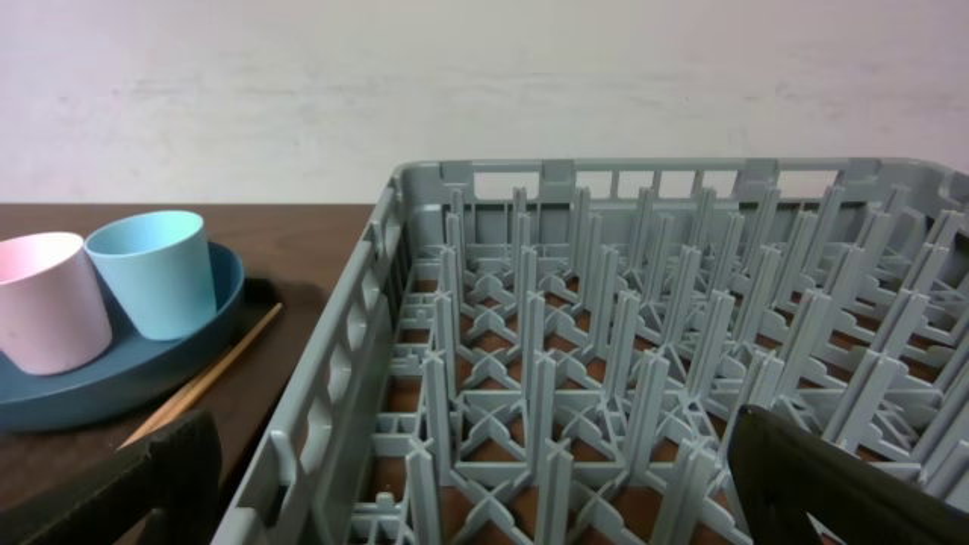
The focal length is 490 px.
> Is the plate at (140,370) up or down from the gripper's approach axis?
In the tool frame, pointing straight at the plate at (140,370) requires the gripper to move down.
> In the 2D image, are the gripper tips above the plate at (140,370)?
No.
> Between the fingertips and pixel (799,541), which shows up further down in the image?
Pixel (799,541) is further down in the image.
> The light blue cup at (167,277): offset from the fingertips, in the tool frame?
The fingertips will meet the light blue cup at (167,277) after a gripper-frame move of 8.7 inches left, 3.0 inches down and 9.3 inches forward.
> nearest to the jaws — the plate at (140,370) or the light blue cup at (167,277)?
I'd say the plate.
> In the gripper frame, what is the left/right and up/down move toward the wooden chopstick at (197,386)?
To line the gripper up with the wooden chopstick at (197,386) in its own frame, it should move 7.6 inches left and 5.4 inches down.
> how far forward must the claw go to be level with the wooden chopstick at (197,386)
That'd be 7.7 inches.
